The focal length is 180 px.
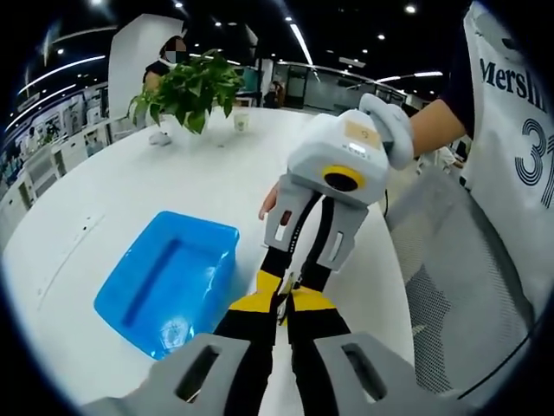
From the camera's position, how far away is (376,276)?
232 mm

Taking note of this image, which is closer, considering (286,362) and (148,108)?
(286,362)

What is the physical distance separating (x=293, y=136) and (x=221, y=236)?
0.67 meters

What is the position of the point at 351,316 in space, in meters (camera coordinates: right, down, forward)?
(0.087, 0.131, 0.183)

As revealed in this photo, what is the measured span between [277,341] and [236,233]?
0.430 feet

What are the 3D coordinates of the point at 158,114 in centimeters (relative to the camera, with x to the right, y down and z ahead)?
(-39.1, -30.5, 43.9)

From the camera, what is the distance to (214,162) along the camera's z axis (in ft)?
1.54

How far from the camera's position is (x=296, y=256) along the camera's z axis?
0.26 meters

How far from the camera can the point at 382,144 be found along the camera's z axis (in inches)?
3.85

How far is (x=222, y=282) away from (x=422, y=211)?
0.36m

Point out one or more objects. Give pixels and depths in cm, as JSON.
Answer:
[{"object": "container", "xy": [165, 287], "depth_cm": 18.0}, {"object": "potted plant", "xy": [192, 87], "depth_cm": 37.2}]

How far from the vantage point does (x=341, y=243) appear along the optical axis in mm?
149

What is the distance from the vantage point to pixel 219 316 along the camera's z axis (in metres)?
0.17

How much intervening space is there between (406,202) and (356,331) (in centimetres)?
28.2

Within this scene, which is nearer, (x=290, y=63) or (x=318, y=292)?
(x=318, y=292)

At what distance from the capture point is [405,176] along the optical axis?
2726 millimetres

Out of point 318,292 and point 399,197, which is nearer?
point 318,292

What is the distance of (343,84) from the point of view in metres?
4.84
